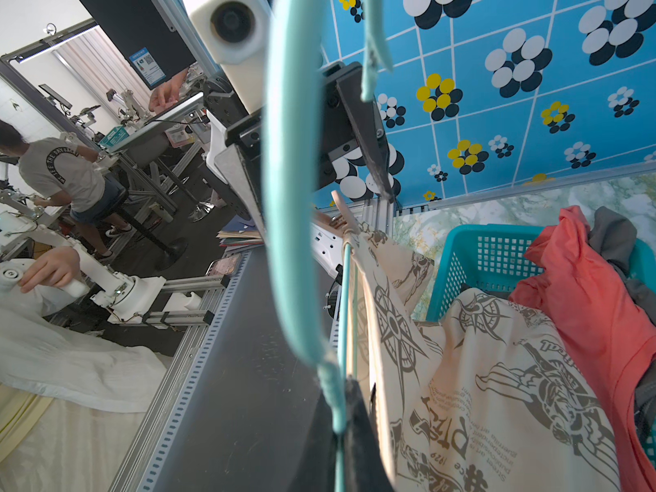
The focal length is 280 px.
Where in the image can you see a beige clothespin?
(345, 212)

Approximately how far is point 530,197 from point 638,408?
0.427 m

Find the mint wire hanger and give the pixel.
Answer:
(287,212)

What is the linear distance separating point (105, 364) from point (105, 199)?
1745mm

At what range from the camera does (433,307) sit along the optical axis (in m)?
0.439

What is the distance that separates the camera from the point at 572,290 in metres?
0.384

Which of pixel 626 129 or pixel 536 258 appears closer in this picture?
pixel 536 258

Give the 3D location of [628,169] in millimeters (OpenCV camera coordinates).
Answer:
(615, -147, 555)

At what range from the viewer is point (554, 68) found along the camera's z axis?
0.510m

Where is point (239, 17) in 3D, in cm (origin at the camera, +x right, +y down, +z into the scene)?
(-4.6, -11.2, 14.1)

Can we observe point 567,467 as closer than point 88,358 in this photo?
Yes

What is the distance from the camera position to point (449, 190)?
2.482 ft

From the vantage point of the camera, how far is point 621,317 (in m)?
0.340

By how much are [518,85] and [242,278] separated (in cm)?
78.2

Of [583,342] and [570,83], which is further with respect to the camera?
[570,83]

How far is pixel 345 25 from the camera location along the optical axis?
1.691ft

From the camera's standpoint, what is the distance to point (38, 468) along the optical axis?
2.126 ft

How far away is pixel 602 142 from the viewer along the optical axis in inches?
23.26

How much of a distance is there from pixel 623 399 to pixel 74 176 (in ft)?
8.753
